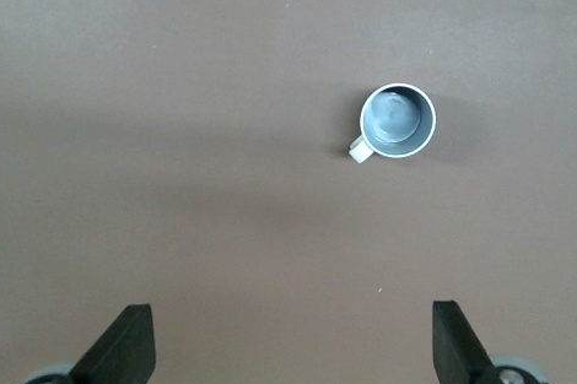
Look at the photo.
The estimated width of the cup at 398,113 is 4 inches.
